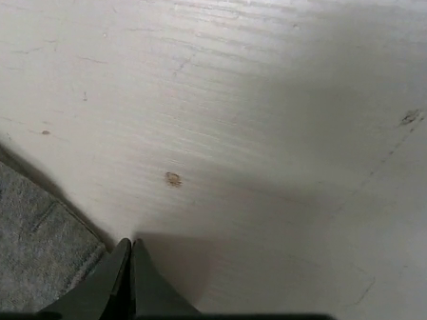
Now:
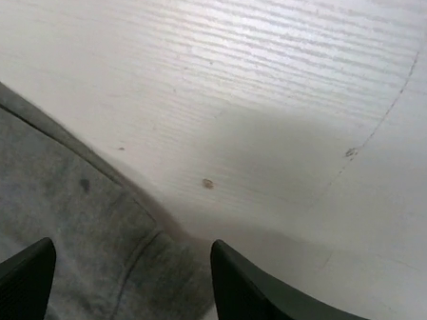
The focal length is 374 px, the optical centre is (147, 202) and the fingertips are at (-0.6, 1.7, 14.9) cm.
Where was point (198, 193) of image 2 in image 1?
[159, 194]
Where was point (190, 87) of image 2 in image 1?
[129, 25]
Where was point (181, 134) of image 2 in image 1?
[126, 104]
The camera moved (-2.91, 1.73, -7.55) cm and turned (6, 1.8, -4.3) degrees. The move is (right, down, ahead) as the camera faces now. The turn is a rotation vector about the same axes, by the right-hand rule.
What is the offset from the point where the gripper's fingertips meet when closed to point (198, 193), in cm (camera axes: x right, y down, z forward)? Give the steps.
Match in image 1: (159, 194)
Lens distortion: small
With the camera's turn undone = (159, 194) rotated by (-6, -1.8, 4.3) degrees = (146, 234)
Disparity in x = 146 − 198 = -52 px
Pixels from centre = 146 − 147 = -1 px
Depth = (focal length × move right − pixels from centre × move ahead) / disparity = (374 × (-2.91) − (-1) × (-7.55)) / (-52) = (-1088.34 − 7.55) / (-52) = -1095.89 / (-52) = 21.1 cm
Right of the camera = (x − centre x) × depth / focal length = (198 − 147) × 21.1 / 374 = 2.9 cm
Down from the camera = (y − centre y) × depth / focal length = (193 − 202) × 21.1 / 374 = -0.5 cm
Offset = (right, down, depth) − fingertips = (2.9, -0.5, 21.1) − (-0.6, 1.7, 14.9) = (3.5, -2.2, 6.2) cm
Between the fingers? no
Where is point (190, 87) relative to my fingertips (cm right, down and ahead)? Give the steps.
Match in image 1: (129, 25)
Lens distortion: small
With the camera's turn undone = (129, 25) rotated by (-6, -1.8, 4.3) degrees = (130, 69)
Disparity in x = 130 − 190 = -60 px
Pixels from centre = 130 − 147 = -17 px
Depth = (focal length × move right − pixels from centre × move ahead) / disparity = (374 × (-2.91) − (-17) × (-7.55)) / (-60) = (-1088.34 − 128.35) / (-60) = -1216.69 / (-60) = 20.3 cm
Right of the camera = (x − centre x) × depth / focal length = (190 − 147) × 20.3 / 374 = 2.3 cm
Down from the camera = (y − centre y) × depth / focal length = (87 − 202) × 20.3 / 374 = -6.2 cm
Offset = (right, down, depth) − fingertips = (2.3, -6.2, 20.3) − (-0.6, 1.7, 14.9) = (2.9, -7.9, 5.4) cm
Between the fingers? no
